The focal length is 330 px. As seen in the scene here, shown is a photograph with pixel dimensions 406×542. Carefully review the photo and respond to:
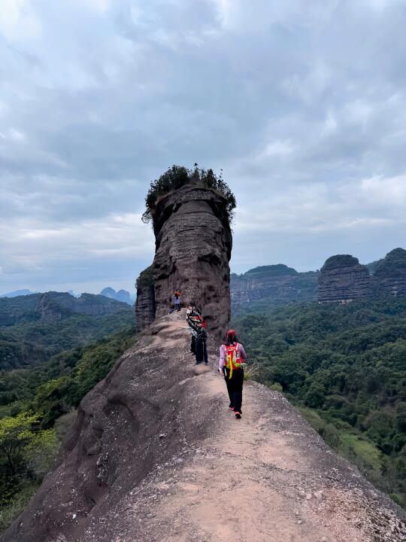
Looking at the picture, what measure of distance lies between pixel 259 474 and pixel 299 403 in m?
53.7

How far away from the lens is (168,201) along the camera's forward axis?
22734 mm

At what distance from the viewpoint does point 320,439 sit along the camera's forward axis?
5.99 meters

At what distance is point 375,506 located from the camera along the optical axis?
3951 mm

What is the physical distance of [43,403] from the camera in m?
37.7

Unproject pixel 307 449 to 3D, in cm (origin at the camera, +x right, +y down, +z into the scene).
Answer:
(167, 283, 530)

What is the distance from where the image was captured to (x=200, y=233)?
19359 mm

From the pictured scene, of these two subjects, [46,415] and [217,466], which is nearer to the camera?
[217,466]

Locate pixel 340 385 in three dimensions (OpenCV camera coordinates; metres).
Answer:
(25.02, 20.91, 60.62)

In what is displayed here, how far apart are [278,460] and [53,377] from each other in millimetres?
62372

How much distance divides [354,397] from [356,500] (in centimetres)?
6209

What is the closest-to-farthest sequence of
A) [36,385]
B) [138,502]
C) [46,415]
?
[138,502], [46,415], [36,385]

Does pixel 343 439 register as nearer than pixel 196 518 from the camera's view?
No

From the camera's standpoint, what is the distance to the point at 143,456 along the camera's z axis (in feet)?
21.1

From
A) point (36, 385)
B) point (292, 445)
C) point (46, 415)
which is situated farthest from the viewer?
point (36, 385)

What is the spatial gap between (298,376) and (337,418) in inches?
608

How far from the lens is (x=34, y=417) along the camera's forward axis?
2691 cm

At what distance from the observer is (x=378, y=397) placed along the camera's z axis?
55.5 meters

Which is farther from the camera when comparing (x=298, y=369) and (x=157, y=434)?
(x=298, y=369)

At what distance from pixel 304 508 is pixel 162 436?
11.2ft

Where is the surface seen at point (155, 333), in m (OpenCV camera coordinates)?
(-1.96, 2.54, 13.63)

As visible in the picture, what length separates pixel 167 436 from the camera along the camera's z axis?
21.2 feet

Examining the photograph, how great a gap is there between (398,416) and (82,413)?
167 ft
